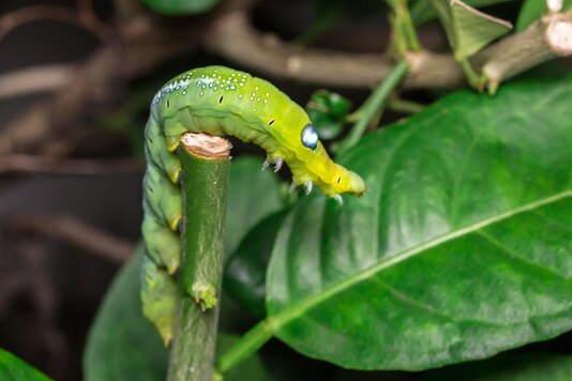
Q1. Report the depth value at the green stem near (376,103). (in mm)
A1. 291mm.

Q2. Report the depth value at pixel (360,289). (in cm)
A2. 26.6cm.

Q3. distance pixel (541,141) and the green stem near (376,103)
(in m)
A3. 0.038m.

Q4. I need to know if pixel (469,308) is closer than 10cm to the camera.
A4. Nope.

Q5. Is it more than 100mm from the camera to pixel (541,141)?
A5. Yep.

